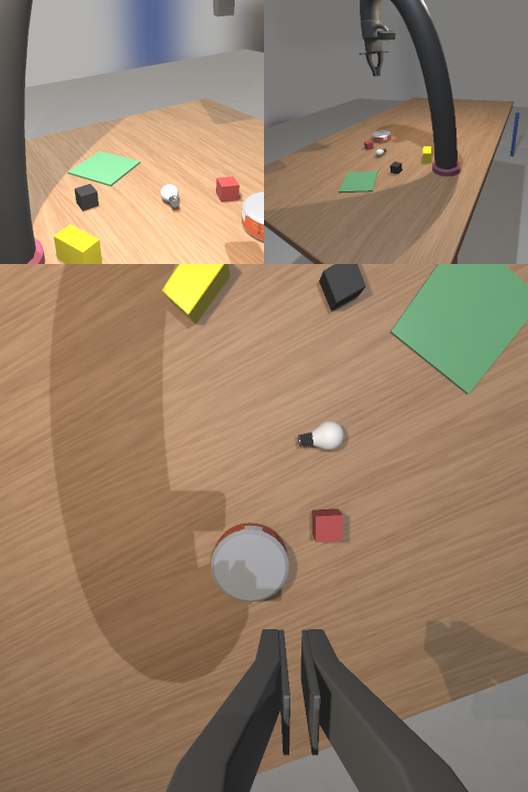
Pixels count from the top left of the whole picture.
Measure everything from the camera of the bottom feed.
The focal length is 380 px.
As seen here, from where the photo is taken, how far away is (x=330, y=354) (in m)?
0.378

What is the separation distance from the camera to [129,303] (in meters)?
0.364

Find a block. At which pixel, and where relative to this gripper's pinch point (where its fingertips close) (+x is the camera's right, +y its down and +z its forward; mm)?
(327, 525), offset (57, -48, 265)

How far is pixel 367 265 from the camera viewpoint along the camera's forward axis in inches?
14.04

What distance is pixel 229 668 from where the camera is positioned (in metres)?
0.483

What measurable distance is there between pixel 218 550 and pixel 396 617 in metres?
0.236

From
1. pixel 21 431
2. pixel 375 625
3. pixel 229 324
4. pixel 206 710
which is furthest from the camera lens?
pixel 206 710

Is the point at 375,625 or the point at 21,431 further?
the point at 375,625

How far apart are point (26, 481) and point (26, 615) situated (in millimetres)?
169

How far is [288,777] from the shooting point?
176.4 centimetres

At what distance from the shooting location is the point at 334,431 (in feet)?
1.221

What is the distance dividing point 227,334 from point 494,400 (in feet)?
0.922

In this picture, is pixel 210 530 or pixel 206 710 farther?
pixel 206 710

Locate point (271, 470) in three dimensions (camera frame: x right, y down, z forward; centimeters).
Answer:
(0.8, -6.3, 41.1)

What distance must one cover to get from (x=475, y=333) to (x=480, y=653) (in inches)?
14.61

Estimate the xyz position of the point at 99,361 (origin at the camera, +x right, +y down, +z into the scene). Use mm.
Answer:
(-167, -169, 379)

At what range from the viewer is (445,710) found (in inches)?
65.31

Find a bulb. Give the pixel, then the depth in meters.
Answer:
(323, 435), 0.375 meters

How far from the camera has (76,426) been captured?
0.397 meters

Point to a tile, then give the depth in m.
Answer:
[466, 319], 0.366 m

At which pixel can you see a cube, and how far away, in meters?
(341, 284), 0.336 meters

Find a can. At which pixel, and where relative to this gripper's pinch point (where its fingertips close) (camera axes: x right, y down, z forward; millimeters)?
(249, 562), offset (-25, -8, 270)
